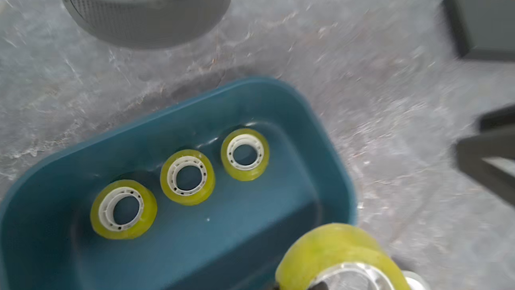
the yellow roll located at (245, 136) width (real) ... 4.8 cm.
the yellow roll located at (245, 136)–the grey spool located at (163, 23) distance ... 17.0 cm.
